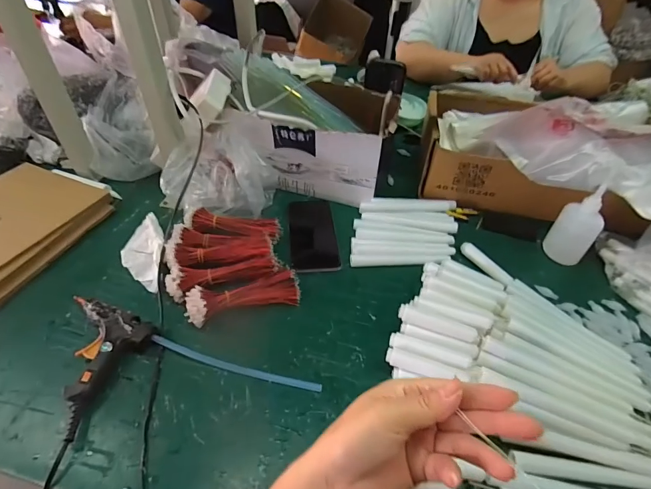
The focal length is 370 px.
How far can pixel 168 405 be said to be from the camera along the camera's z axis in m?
0.398

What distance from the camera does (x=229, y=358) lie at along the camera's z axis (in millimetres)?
442

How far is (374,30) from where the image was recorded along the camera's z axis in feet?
7.472

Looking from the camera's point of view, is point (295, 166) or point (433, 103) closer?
point (295, 166)

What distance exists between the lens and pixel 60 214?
599 mm

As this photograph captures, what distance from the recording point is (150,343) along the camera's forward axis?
1.436 ft

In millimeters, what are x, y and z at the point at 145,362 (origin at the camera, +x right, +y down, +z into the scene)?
(-209, 136, 431)

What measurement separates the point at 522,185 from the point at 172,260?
53.8 centimetres

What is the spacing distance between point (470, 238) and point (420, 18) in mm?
764

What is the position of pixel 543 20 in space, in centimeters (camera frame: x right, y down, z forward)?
(57.5, -59.2, 98.4)

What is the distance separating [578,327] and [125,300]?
58.8 cm

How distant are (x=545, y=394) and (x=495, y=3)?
3.321ft

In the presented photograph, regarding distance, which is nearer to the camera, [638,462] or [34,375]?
[638,462]

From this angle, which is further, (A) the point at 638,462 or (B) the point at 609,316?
(B) the point at 609,316

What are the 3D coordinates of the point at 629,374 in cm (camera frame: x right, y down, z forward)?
(34.1, 14.6, 41.8)

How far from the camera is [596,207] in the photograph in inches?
19.98

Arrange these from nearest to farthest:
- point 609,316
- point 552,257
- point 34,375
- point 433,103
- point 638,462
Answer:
point 638,462
point 34,375
point 609,316
point 552,257
point 433,103

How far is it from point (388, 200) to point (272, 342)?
31.9cm

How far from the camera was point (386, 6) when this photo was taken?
212.8 centimetres

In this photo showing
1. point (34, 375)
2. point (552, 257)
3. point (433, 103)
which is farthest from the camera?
point (433, 103)

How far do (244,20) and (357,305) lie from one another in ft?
1.928

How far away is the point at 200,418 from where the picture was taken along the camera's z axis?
390 mm

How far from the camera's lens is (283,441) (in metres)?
0.377
